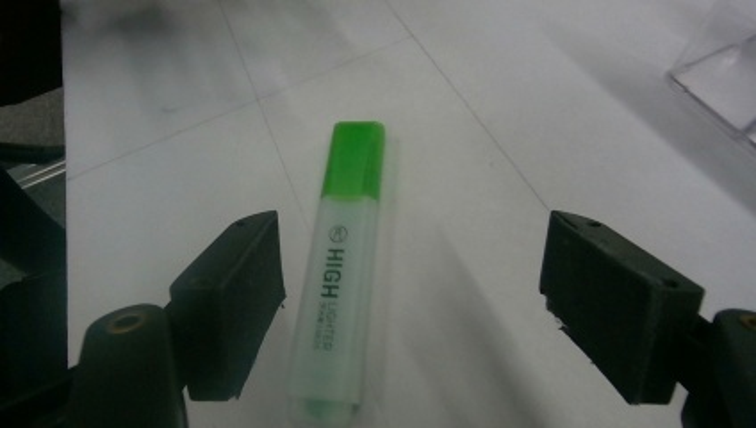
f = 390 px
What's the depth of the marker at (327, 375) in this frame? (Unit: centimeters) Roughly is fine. 12 cm
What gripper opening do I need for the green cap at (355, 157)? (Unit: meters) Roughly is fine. 0.02 m
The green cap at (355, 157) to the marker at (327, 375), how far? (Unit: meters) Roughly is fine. 0.08 m
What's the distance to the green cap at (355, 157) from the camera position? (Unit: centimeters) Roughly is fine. 16 cm
